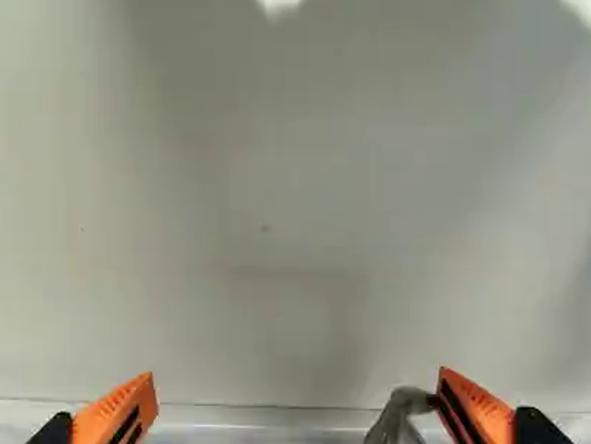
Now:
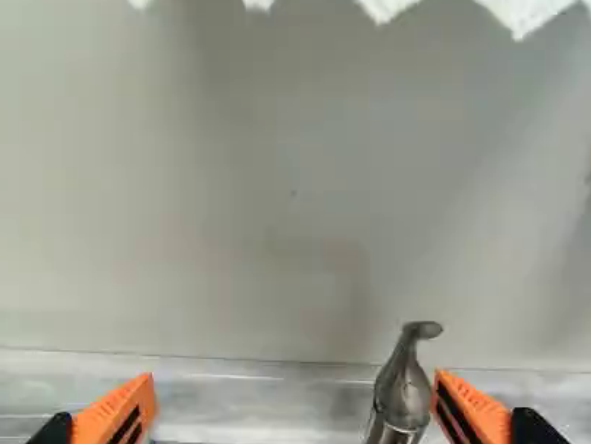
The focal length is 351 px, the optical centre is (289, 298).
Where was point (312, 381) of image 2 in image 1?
[296, 430]
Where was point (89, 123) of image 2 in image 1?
[28, 152]
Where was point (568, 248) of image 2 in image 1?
[576, 283]
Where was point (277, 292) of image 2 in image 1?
[254, 334]
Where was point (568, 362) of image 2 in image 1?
[576, 402]
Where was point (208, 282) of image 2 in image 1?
[175, 324]
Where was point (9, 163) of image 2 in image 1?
out of view
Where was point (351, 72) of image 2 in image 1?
[329, 93]
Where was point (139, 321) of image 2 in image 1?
[100, 367]
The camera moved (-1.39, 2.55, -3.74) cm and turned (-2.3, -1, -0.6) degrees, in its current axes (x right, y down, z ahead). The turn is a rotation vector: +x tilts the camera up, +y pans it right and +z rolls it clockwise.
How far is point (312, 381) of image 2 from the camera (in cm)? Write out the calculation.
Match in image 1: (296, 430)
Lens distortion: small
With the camera's turn undone = (296, 430) rotated by (2.3, 1, 0.6) degrees = (301, 414)
Parallax in y = 414 − 381 = 33 px
Pixels from centre = 414 − 298 = 116 px
Depth = (focal length × move down − pixels from centre × move ahead) ÷ parallax = (351 × 2.55 − 116 × (-3.74)) ÷ 33 = (895.05 − (-433.84)) ÷ 33 = 1328.89 ÷ 33 = 40.3 cm
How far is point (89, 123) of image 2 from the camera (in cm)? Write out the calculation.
Match in image 1: (28, 152)
Lens distortion: small
With the camera's turn undone = (28, 152) rotated by (2.3, 1, 0.6) degrees = (34, 134)
Parallax in x = 34 − 89 = -55 px
Pixels from centre = 34 − 289 = -255 px
Depth = (focal length × move right − pixels from centre × move ahead) ÷ parallax = (351 × (-1.39) − (-255) × (-3.74)) ÷ (-55) = (-487.89 − 953.7) ÷ (-55) = -1441.59 ÷ (-55) = 26.2 cm
